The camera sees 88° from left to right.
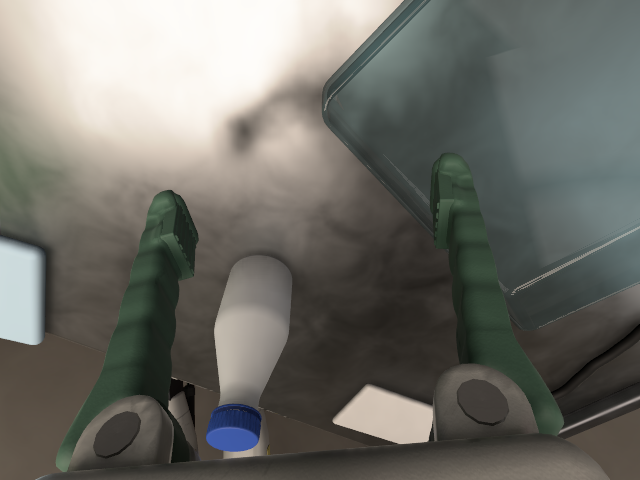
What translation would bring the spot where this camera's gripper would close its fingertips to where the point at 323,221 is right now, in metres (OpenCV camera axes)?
(0.009, 0.006, 0.095)

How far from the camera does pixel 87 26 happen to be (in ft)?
0.626

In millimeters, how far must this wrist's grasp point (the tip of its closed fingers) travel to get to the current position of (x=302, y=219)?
94

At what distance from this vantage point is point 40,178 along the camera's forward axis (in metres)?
0.243

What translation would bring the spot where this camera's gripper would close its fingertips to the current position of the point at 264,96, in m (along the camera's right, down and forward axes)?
(-0.030, -0.071, 0.039)

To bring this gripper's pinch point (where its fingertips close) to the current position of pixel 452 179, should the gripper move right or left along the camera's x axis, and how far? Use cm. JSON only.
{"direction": "right", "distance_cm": 6.4}

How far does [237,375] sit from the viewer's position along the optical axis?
0.679 feet

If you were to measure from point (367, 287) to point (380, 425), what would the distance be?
23.8 cm

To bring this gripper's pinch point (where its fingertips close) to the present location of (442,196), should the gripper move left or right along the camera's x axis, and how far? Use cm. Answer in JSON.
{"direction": "right", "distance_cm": 5.6}

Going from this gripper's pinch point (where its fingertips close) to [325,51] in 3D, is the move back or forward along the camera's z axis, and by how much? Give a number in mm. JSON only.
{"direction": "forward", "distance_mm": 25}

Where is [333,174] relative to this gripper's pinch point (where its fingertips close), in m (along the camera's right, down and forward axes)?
(0.016, -0.027, 0.072)

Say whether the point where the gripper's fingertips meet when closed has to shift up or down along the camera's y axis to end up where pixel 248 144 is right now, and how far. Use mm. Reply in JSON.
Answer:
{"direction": "up", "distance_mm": 45}

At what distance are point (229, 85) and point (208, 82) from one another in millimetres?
13

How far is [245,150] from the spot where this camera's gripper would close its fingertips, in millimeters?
86

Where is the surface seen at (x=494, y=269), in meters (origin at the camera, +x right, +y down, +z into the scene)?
(0.052, 0.009, 0.100)

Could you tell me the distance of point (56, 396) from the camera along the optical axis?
1304 mm

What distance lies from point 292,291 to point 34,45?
0.247 m

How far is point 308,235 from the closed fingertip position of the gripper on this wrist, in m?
0.104

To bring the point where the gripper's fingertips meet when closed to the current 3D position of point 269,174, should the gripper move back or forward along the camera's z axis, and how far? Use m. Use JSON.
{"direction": "forward", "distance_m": 0.070}

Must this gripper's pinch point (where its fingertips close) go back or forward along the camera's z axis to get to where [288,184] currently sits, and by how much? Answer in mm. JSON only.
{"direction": "forward", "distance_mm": 75}
